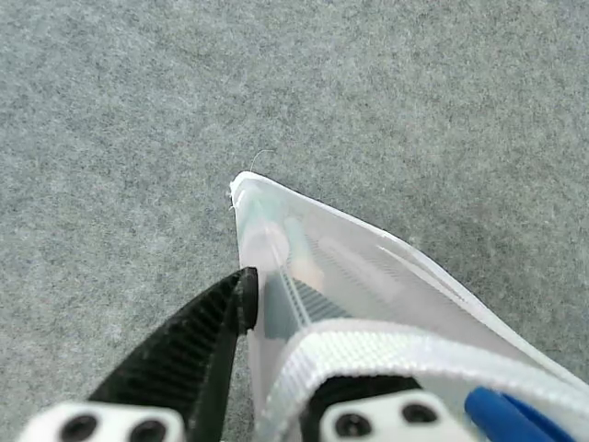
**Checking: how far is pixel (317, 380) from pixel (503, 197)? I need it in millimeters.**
277

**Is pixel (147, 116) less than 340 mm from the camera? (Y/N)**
Y

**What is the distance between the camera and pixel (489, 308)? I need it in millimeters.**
305

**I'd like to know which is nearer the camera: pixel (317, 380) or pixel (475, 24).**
pixel (317, 380)

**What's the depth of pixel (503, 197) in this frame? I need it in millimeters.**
310

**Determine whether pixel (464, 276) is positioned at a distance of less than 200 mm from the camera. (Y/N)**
N

